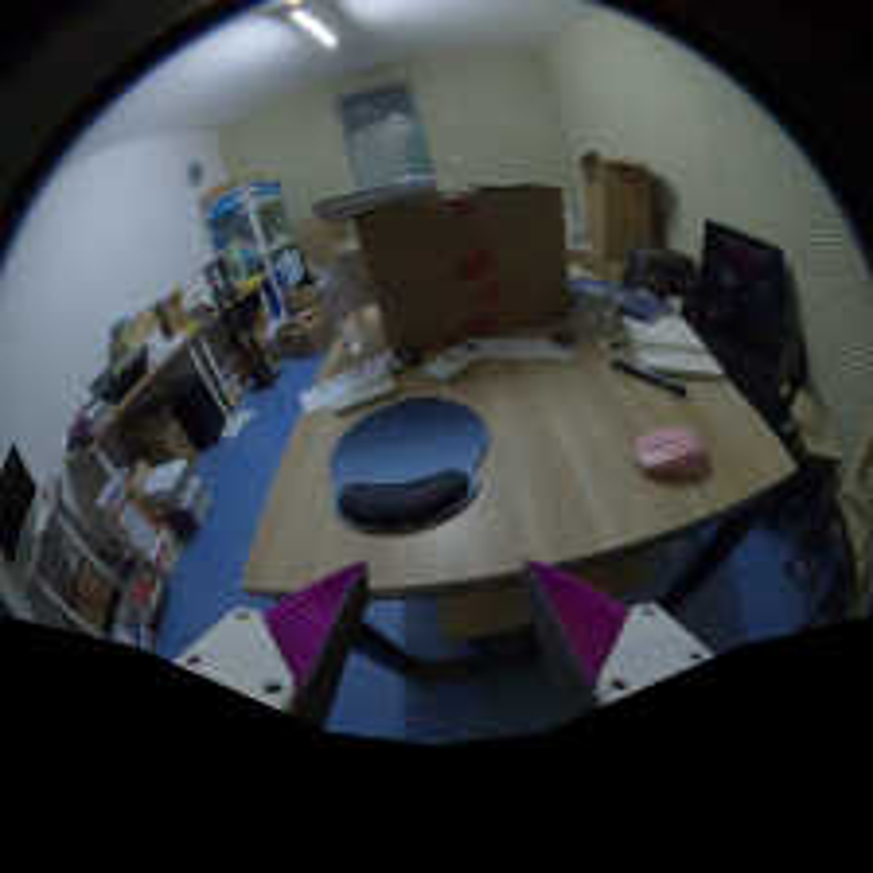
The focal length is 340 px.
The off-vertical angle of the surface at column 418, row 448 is 89°.
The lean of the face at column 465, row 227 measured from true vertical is 2°.
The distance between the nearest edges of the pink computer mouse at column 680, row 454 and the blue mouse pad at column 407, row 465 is 194 mm.
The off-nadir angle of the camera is 50°.
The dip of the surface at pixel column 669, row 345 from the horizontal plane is 1°.
